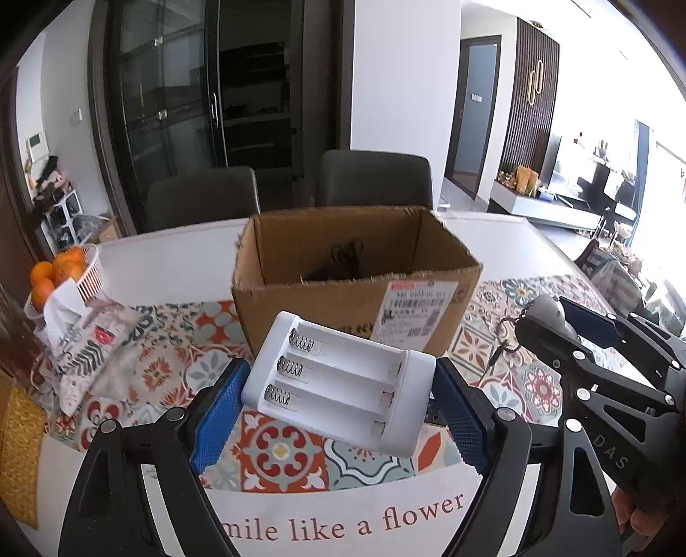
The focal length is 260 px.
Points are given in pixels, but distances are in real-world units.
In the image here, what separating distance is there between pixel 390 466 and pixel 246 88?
145.30 inches

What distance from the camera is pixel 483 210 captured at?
8.502 ft

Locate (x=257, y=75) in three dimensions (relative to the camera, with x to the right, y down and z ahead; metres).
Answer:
(-1.022, -2.654, 2.310)

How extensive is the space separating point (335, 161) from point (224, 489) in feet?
2.763

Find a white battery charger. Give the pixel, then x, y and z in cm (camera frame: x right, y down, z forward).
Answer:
(339, 386), at (0.0, 4.1, 10.8)

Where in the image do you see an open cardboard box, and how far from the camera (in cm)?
(356, 283), 21.7 cm

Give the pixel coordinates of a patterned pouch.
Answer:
[94, 343]

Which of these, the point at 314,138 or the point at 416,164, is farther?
the point at 314,138

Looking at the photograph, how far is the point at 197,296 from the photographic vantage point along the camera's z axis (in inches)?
16.60

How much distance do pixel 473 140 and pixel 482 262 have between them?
369.1 cm

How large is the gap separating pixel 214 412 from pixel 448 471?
0.273 m

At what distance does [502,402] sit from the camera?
283 mm

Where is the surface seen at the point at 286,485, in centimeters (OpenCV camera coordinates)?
(-5.6, 20.3, 21.7)

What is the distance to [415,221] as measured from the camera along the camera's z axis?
353mm

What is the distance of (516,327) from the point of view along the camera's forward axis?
0.433 feet

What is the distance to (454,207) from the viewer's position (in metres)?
2.577

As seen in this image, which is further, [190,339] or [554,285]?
[554,285]

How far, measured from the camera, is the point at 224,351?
33.9 centimetres

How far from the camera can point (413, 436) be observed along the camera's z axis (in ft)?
0.301
